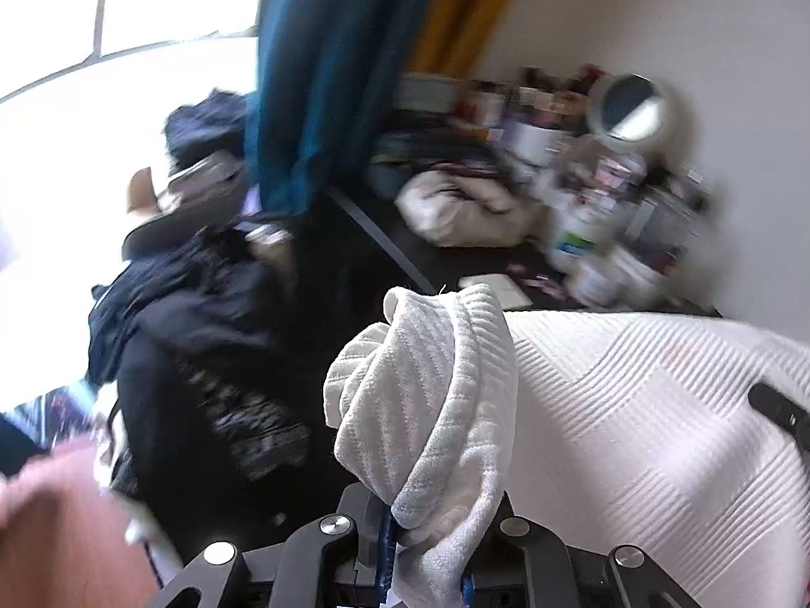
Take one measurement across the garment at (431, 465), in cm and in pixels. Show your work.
Real size ≈ 3.6 cm
Edges: (350, 470), (509, 462)
Apparent size = √((509 − 350)² + (470 − 462)²) = 159 px
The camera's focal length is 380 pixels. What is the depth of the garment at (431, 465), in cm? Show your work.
Distance from the camera = focal length × real size / apparent size = 380 × 3.6 / 159 = 8.6 cm
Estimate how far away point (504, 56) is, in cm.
73.4
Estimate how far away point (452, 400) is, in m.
0.084
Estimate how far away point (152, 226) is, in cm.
74.1
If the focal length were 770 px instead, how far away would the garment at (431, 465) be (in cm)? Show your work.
Distance from the camera = focal length × real size / apparent size = 770 × 3.6 / 159 = 17.4 cm
